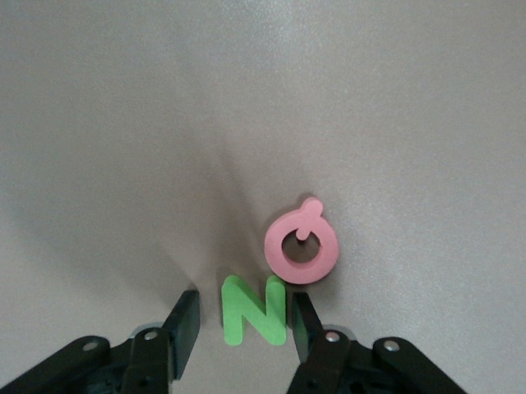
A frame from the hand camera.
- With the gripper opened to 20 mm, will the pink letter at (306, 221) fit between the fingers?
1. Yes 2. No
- 2.
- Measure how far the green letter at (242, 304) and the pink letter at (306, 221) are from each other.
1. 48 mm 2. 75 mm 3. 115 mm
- 1.
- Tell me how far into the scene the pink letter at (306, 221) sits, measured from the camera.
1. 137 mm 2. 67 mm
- 1.
